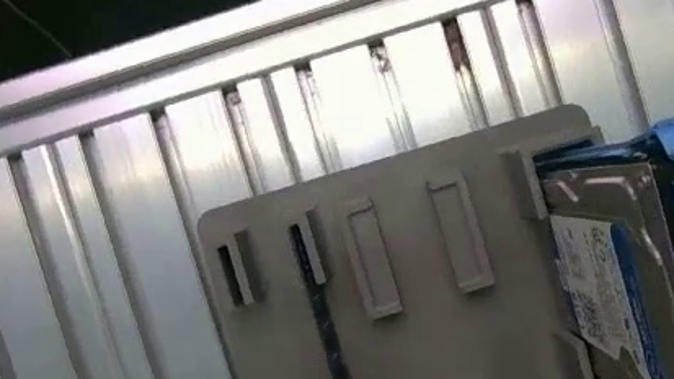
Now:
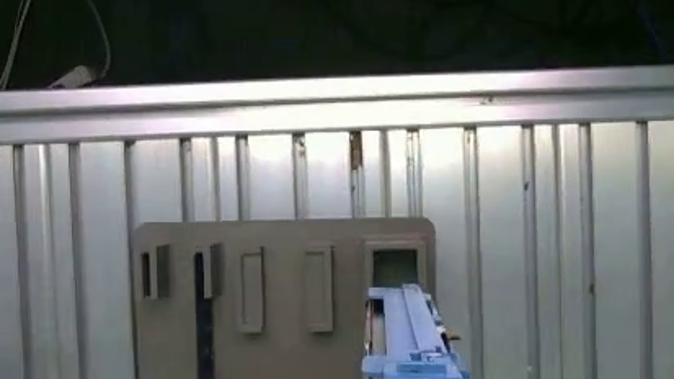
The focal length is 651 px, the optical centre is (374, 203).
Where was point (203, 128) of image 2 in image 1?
[247, 68]
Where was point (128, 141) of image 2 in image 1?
[154, 111]
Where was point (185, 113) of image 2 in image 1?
[218, 57]
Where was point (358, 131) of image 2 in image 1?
[451, 18]
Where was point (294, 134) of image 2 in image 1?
[369, 44]
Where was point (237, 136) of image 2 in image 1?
[295, 66]
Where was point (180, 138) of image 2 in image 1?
[221, 88]
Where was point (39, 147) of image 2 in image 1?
[42, 150]
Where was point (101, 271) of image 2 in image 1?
[165, 289]
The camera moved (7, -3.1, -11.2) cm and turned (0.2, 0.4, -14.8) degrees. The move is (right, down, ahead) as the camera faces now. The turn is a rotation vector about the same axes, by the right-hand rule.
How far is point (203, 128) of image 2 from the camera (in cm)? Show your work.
Match in image 1: (247, 68)
Lens distortion: small
Corrected for the turn = (247, 68) rotated by (-0.2, -0.4, 14.8) degrees = (281, 42)
Parallax in y = 42 − 128 = -86 px
Pixels from centre = 42 − 203 = -161 px
Depth = (focal length × move down − pixels from centre × move ahead) / parallax = (651 × (-3.1) − (-161) × (-11.2)) / (-86) = (-2018.1 − 1803.2) / (-86) = -3821.3 / (-86) = 44.4 cm
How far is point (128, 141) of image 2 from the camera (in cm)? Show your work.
Match in image 1: (154, 111)
Lens distortion: small
Corrected for the turn = (154, 111) rotated by (-0.2, -0.4, 14.8) degrees = (180, 59)
Parallax in y = 59 − 141 = -82 px
Pixels from centre = 59 − 203 = -144 px
Depth = (focal length × move down − pixels from centre × move ahead) / parallax = (651 × (-3.1) − (-144) × (-11.2)) / (-82) = (-2018.1 − 1612.8) / (-82) = -3630.9 / (-82) = 44.3 cm
